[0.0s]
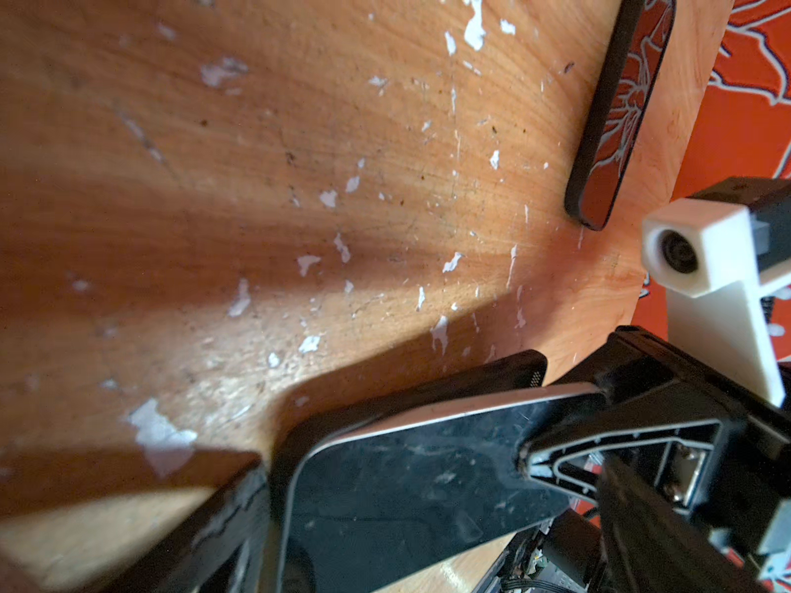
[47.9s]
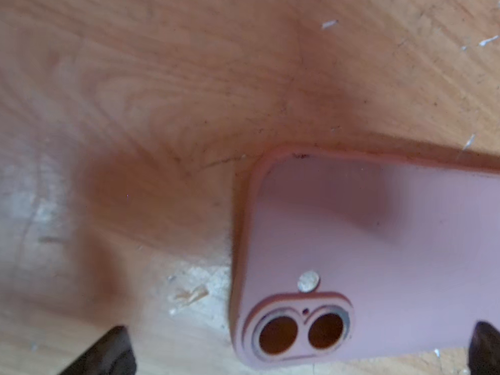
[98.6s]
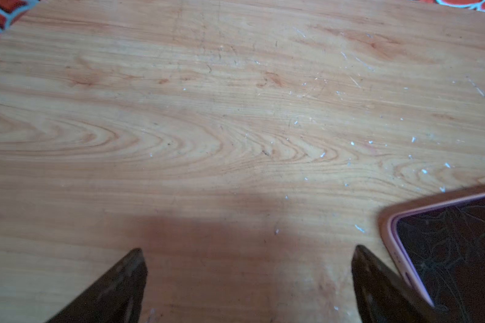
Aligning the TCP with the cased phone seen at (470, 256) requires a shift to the right.
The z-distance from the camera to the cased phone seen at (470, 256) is 14 centimetres.
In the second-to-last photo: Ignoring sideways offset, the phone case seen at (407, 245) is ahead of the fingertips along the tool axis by 4 centimetres.
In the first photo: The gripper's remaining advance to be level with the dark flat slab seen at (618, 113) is 16 centimetres.
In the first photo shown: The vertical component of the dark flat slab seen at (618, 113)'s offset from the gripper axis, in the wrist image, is 8 centimetres up.
